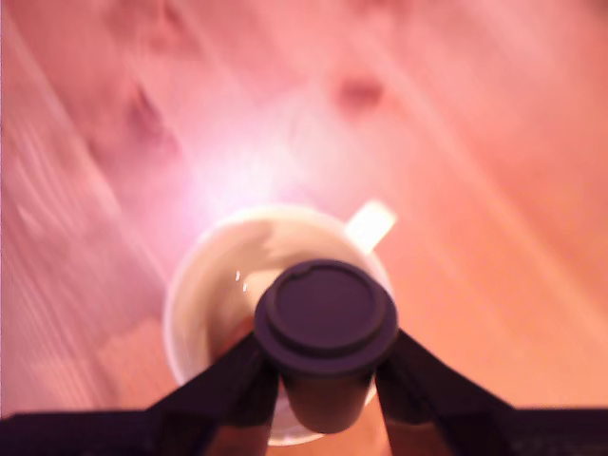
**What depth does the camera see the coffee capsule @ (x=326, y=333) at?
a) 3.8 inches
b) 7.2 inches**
a

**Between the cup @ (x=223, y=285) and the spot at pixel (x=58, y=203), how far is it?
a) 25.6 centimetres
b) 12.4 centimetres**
b

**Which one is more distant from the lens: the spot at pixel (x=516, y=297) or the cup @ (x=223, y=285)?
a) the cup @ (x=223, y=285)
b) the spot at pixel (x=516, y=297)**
b

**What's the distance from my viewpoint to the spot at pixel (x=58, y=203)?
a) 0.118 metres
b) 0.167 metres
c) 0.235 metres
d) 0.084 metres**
c

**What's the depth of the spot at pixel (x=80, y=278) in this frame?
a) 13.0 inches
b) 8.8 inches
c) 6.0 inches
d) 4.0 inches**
b

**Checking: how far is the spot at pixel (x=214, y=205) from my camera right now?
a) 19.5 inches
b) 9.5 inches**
b

